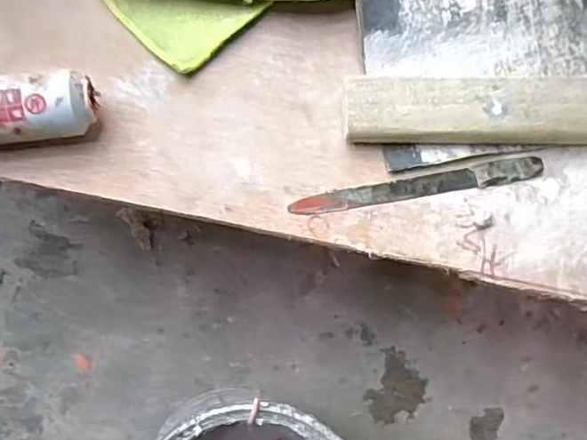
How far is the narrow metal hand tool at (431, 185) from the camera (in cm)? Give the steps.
Edge pixels: (289, 212), (542, 164)
Actual size parallel to the image plane ~ 15.1 cm
Size in pixels = sqrt((542 - 289)**2 + (212 - 164)**2) = 258 px
Focal length ~ 550 px
Depth = focal length * actual size / size in pixels = 550 * 15.1 / 258 = 32.2 cm
